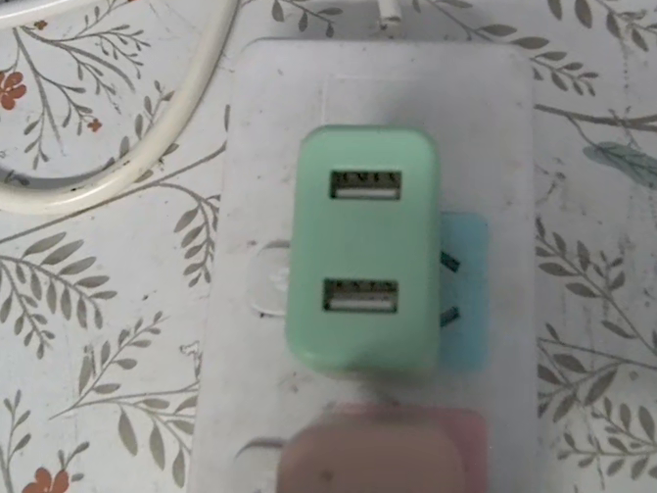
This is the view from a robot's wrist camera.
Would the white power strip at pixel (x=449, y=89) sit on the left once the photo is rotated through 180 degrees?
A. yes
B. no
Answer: A. yes
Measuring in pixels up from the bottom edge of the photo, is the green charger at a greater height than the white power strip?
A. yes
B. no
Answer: B. no
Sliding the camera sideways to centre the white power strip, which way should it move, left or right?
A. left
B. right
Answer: B. right
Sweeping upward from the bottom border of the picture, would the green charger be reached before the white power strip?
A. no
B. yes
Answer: B. yes
